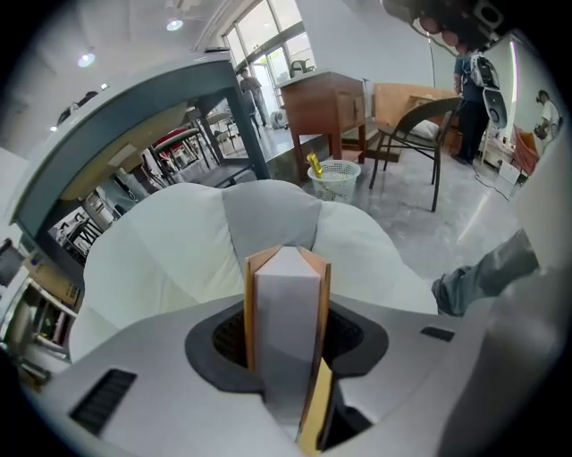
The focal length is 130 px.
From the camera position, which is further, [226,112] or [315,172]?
[226,112]

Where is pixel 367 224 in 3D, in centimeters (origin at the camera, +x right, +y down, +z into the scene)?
(20.5, -0.1, 30.3)

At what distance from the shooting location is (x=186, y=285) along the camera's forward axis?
270 mm

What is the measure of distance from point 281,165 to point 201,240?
894 millimetres

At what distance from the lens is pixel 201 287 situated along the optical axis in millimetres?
284

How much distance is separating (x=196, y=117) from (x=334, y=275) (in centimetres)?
82.9

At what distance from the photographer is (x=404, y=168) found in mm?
1060

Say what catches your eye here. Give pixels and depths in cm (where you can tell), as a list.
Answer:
- white mesh wastebasket (333, 178)
- white armchair (161, 260): 24.9 cm
- book (286, 307): 7.3 cm
- dark chair (416, 129)
- wooden cabinet (327, 112): 66.6 cm

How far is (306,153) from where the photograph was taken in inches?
44.98

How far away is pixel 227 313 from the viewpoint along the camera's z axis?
2.78 inches

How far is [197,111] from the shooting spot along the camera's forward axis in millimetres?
443

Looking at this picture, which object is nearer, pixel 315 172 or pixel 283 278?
pixel 283 278

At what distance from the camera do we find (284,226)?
31.5cm

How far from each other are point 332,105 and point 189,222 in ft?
3.05

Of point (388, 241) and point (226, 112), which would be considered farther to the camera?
point (226, 112)

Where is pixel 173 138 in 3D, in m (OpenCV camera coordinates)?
(-0.942, -0.737, 0.848)

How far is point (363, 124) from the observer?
93.3 cm

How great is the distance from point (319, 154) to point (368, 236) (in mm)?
1269
